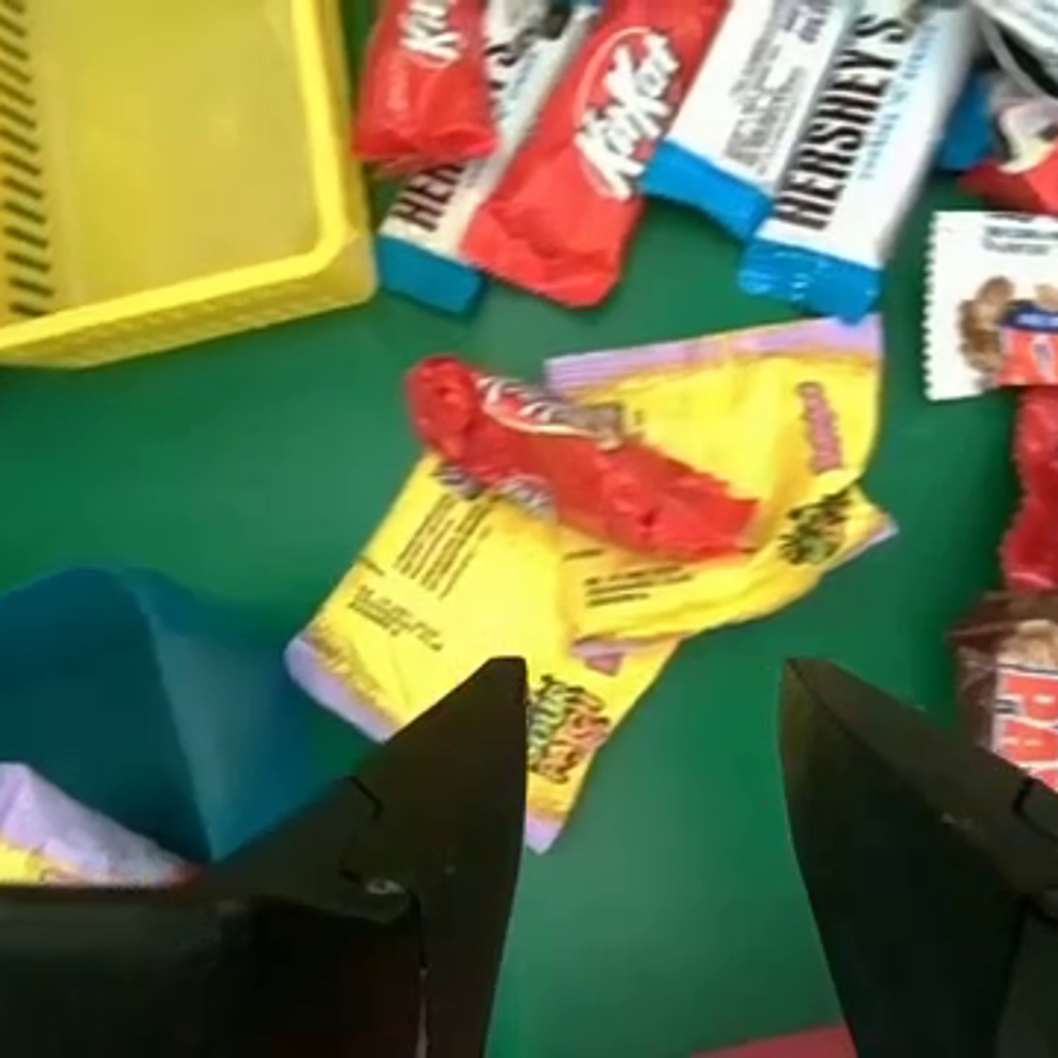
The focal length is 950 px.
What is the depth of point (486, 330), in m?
0.243
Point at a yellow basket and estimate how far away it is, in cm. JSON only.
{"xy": [110, 186], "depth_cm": 26.4}
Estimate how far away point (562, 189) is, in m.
0.226
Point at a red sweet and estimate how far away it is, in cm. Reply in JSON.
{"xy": [542, 445], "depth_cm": 20.9}
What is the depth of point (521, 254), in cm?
23.3
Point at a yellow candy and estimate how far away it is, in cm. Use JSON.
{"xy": [445, 601], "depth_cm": 22.8}
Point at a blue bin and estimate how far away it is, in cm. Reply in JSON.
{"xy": [92, 677], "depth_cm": 25.1}
